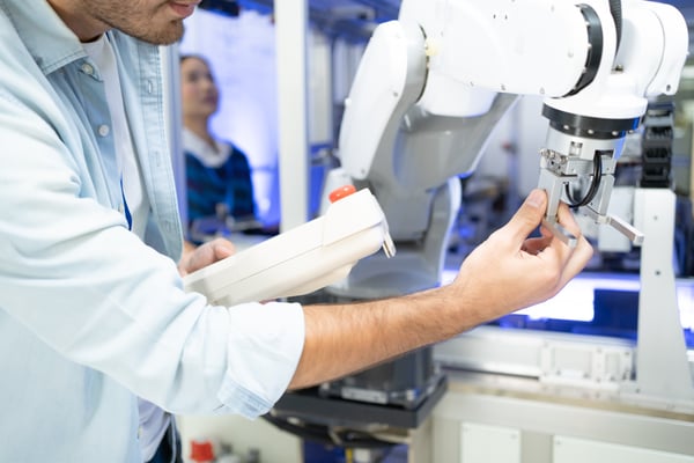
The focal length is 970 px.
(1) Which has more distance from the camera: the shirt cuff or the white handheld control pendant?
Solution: The white handheld control pendant is deeper.
